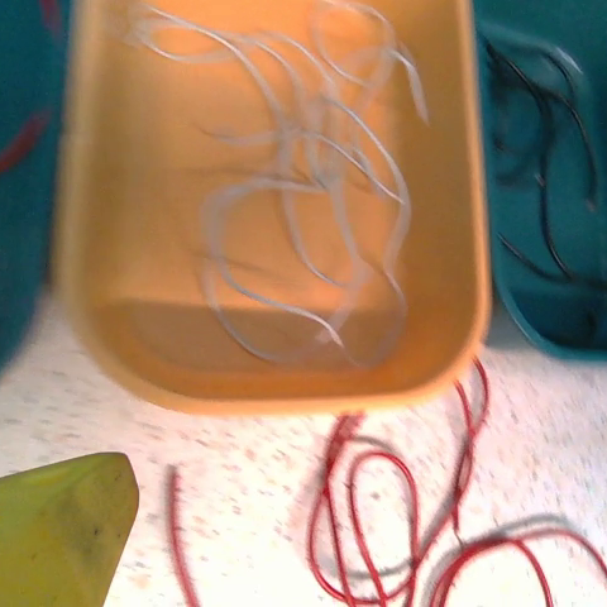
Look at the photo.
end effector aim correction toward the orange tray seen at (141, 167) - 4.4in to the left; 1.0in up.
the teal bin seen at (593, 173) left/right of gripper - Right.
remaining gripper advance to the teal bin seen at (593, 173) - 11.2in.
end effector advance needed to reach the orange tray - 6.2in.
